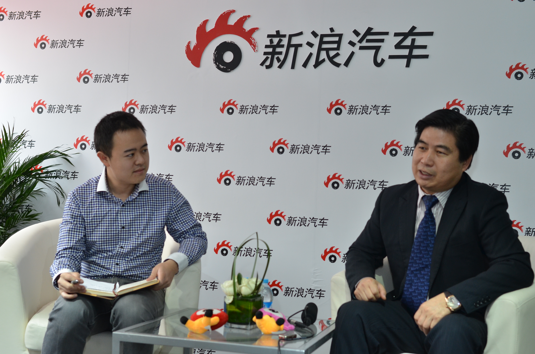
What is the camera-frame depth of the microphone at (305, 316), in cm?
272.2
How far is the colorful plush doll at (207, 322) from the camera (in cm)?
256.3
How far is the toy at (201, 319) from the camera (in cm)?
256.3
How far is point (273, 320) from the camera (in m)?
2.555
